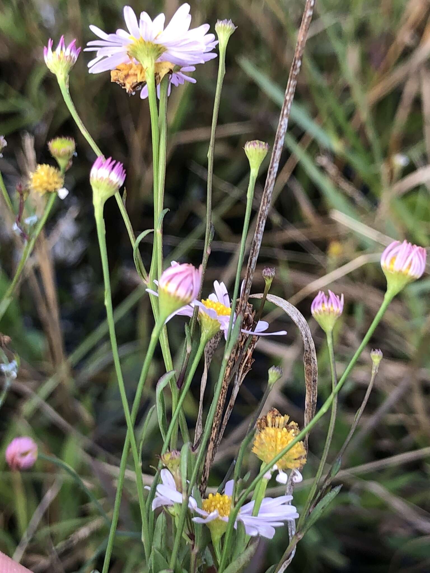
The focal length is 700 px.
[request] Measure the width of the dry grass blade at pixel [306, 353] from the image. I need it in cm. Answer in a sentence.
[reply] The dry grass blade at pixel [306, 353] measures 0.2 centimetres across.
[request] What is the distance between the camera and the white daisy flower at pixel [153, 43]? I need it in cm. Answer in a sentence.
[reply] In camera coordinates, the white daisy flower at pixel [153, 43] has a depth of 12.7 centimetres.
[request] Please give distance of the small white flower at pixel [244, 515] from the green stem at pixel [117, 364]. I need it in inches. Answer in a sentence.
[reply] The real-world distance between the small white flower at pixel [244, 515] and the green stem at pixel [117, 364] is approximately 1.4 inches.
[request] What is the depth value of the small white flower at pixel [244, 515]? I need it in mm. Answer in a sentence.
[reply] Relative to the camera, the small white flower at pixel [244, 515] sits at a depth of 124 millimetres.
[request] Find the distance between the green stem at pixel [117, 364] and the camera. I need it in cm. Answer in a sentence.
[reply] Relative to the camera, the green stem at pixel [117, 364] sits at a depth of 11.3 centimetres.
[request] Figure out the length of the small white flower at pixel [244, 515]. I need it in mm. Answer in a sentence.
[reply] Measured along its longest side, the small white flower at pixel [244, 515] is about 18 millimetres.
